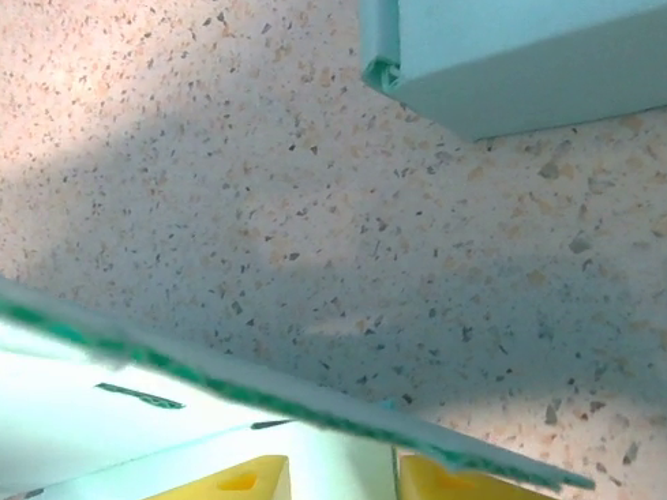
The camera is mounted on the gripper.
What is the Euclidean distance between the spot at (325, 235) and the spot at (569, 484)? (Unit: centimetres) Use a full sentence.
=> A straight line from the spot at (325, 235) to the spot at (569, 484) would be 8.6 cm long.
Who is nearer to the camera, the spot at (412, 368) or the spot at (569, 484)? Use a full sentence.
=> In the comparison between the spot at (412, 368) and the spot at (569, 484), the closer to the camera is the spot at (569, 484).
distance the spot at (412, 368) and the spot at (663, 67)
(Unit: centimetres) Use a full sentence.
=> The distance of the spot at (412, 368) from the spot at (663, 67) is about 8.2 cm.
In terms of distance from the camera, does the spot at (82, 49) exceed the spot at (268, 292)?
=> yes
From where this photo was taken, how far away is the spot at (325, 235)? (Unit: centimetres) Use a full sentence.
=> Measured from the camera, the spot at (325, 235) is 15.1 cm away.
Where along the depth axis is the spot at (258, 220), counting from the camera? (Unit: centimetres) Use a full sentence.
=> From where the picture was taken, the spot at (258, 220) is about 16.7 cm away.
